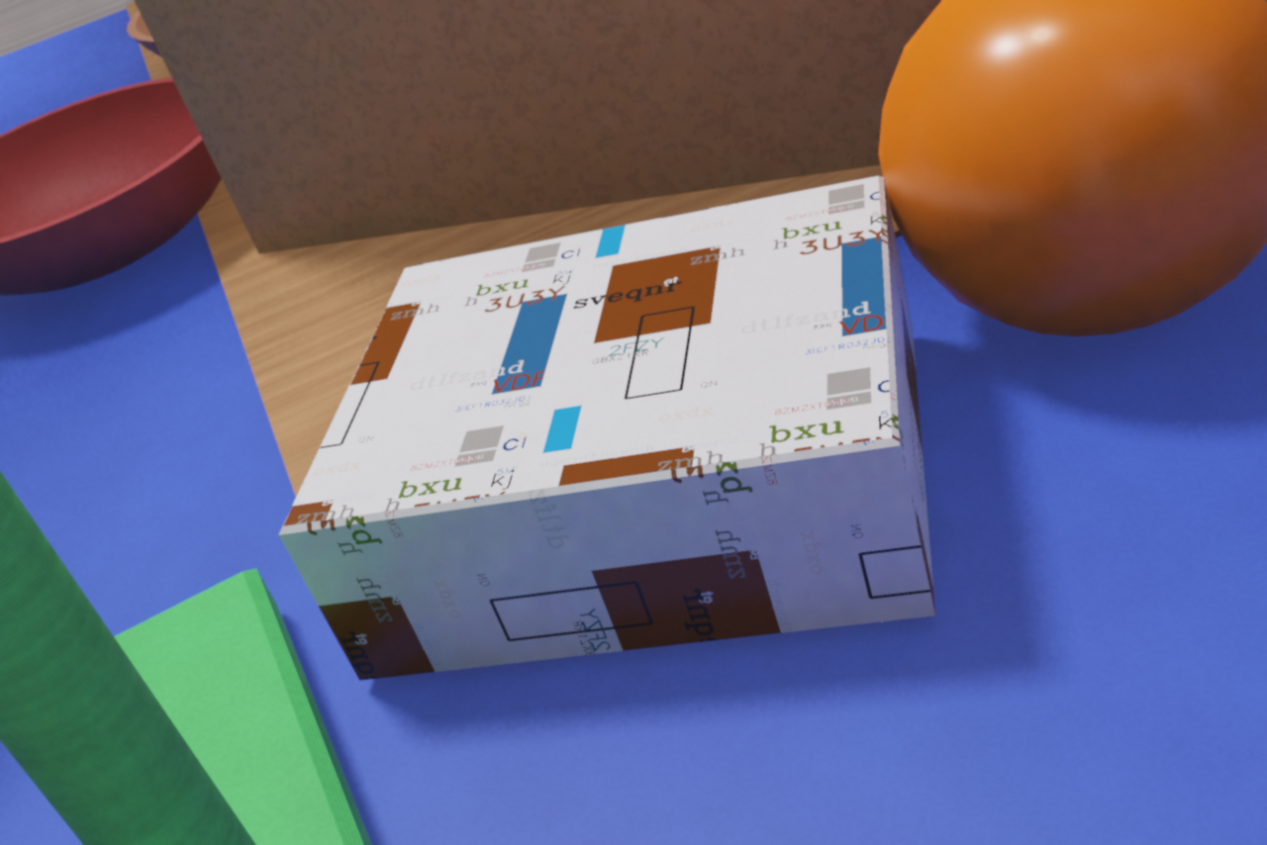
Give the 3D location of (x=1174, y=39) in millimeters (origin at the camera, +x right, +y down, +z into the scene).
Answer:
(76, -54, 196)

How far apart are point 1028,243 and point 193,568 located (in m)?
0.155

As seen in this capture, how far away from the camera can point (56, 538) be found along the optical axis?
0.274m

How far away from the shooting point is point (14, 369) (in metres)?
0.344

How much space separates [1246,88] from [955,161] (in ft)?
0.134

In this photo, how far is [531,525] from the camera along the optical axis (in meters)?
0.189

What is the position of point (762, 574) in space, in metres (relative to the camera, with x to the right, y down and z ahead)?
(0.018, 0.021, 0.190)

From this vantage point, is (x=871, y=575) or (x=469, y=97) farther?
(x=469, y=97)

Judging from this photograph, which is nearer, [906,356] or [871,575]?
[871,575]

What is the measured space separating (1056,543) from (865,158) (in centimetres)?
12.7

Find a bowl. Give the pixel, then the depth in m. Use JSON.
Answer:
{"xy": [90, 169], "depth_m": 0.414}

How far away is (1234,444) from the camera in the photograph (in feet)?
0.671

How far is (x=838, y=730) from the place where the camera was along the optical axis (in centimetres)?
18.2

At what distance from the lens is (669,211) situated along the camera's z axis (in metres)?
0.312

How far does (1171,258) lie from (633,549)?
0.090 metres

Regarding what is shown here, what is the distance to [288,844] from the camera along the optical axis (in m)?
0.176

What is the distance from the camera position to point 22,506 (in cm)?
12.5

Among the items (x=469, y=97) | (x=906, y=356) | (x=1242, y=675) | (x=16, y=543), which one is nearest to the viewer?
(x=16, y=543)
